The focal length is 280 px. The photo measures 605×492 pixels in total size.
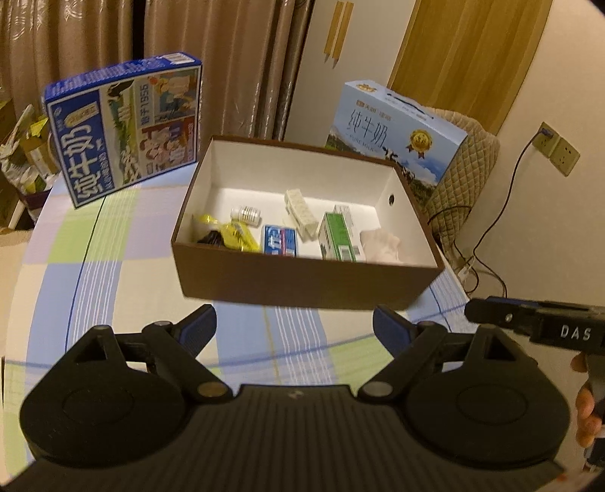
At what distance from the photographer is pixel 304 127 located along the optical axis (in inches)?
48.18

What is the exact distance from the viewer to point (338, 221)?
0.448 m

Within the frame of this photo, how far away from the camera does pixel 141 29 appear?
896 mm

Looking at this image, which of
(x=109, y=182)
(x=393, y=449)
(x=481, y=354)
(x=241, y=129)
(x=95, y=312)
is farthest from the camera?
(x=241, y=129)

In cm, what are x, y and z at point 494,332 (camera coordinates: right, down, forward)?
(7.0, 3.3, 7.8)

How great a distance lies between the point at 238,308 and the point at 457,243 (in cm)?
95.9

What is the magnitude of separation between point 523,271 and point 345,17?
103.3 cm

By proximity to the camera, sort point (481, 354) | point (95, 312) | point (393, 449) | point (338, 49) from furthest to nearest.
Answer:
1. point (338, 49)
2. point (95, 312)
3. point (481, 354)
4. point (393, 449)

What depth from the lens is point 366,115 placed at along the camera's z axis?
1.769 ft

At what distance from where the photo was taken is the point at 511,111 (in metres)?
0.675

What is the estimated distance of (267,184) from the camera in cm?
52.7

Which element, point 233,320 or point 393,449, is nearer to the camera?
point 393,449

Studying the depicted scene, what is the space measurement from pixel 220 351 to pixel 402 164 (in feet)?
1.592

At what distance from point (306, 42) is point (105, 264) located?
1.253 metres

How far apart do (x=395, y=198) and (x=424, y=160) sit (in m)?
0.110

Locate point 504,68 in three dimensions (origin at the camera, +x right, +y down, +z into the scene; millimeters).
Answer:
(626, -519, 552)

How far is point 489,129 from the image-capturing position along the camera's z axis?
28.67 inches

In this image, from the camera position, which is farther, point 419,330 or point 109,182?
point 109,182

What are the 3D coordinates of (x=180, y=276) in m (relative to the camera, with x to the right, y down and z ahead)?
(-0.143, 0.044, 0.326)

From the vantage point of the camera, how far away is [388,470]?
3.5 cm

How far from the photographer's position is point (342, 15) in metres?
0.711

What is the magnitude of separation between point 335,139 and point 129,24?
1.155 m

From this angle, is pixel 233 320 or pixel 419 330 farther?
pixel 233 320
